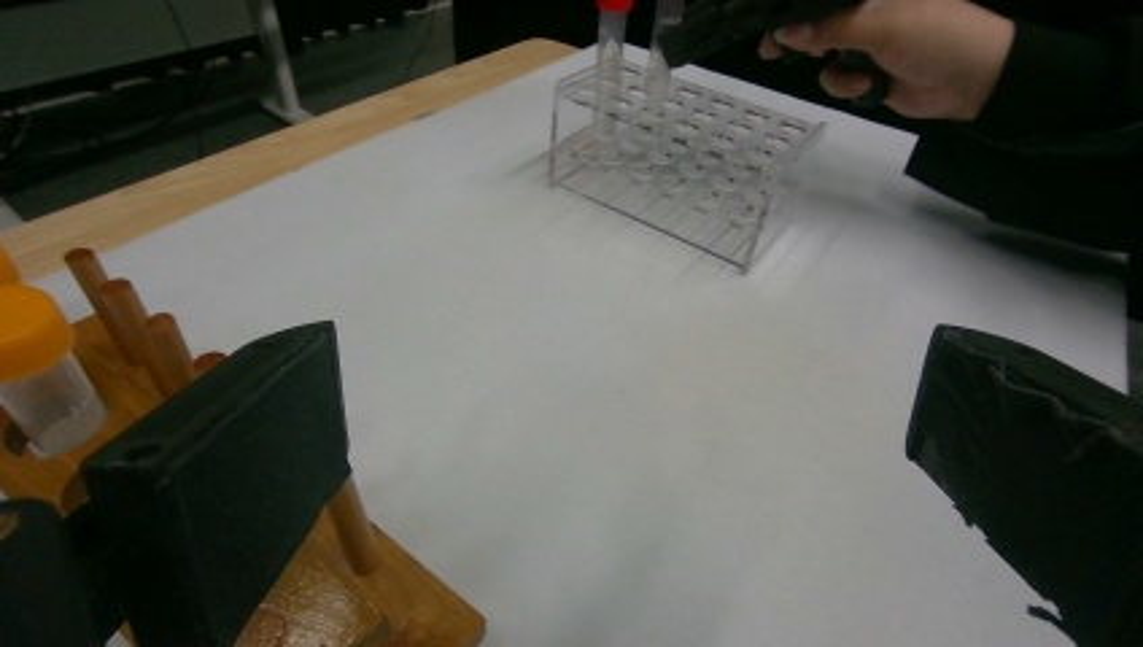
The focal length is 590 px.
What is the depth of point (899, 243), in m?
0.399
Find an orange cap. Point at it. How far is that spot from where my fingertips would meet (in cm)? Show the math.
Where the fingertips would meet: pixel (621, 363), depth ≈ 11.4 cm
Orange cap: pixel (36, 335), depth ≈ 12.6 cm
Forward = object depth - fingertip depth = 12.6 - 11.4 = 1.2 cm
Right of the fingertips ≈ -12.6 cm
Down from the fingertips ≈ -0.5 cm
Straight-line distance = √(forward² + right² + down²) = √(1.2² + (-12.6)² + (-0.5)²) = 12.7 cm
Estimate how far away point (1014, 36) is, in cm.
33.0
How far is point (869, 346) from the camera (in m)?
0.323
